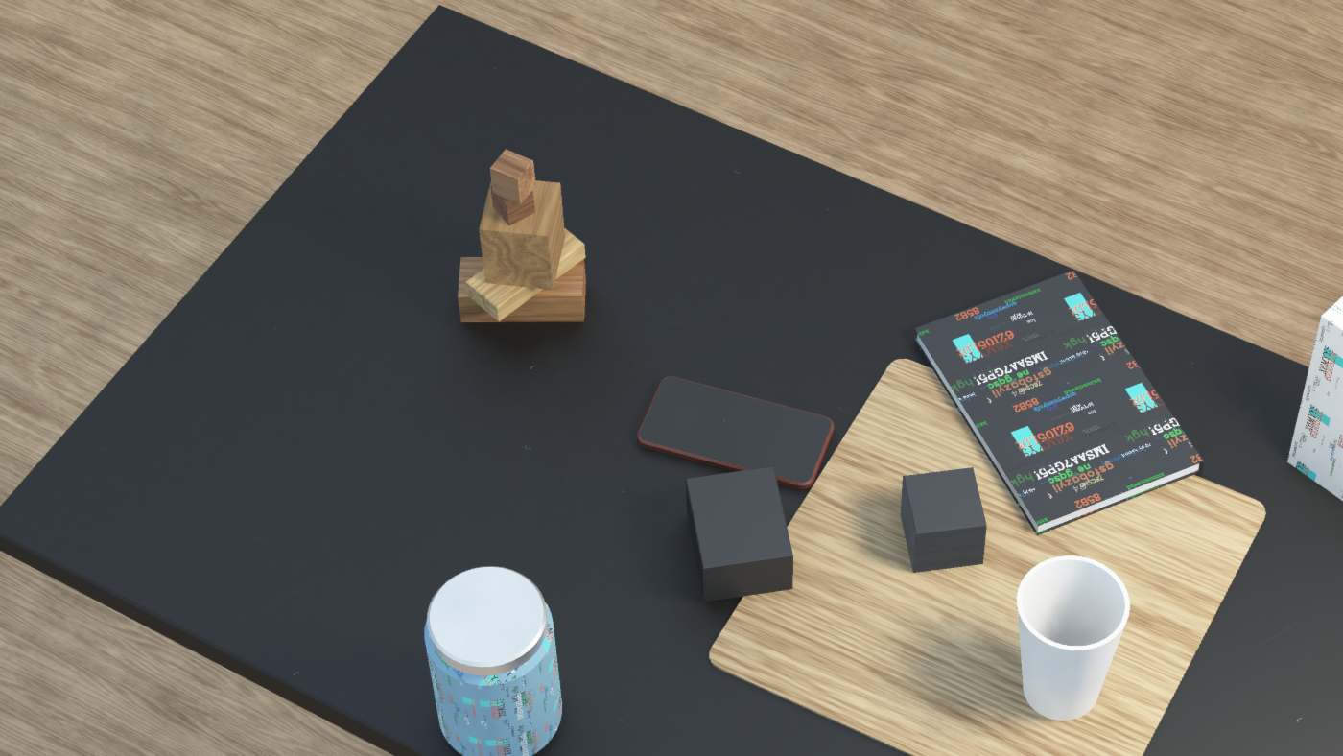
### what depth is the box at (x=739, y=533) at
Round it.
The depth is 2.1 meters.

### Estimate how far from the lens the book at (x=1057, y=402) is. Round it.
Roughly 2.3 meters.

### Find the depth of the jar at (x=493, y=663). Round it.
2.0 meters, roughly.

### Camera distance of the surface at (x=1062, y=437)? Round it.
The camera is 2.2 meters from the surface at (x=1062, y=437).

### Give me the direct distance from the jar at (x=493, y=663) to the surface at (x=461, y=269). Round it.
I get 0.4 meters.

### What's the camera depth reading for the surface at (x=403, y=607)? Round it.
2.2 meters from the camera.

### Camera-to-surface at (x=391, y=74) range? Round it.
Around 2.5 meters.

### How far from the camera would you say the block at (x=512, y=177) is? Round it.
Approximately 2.2 meters.

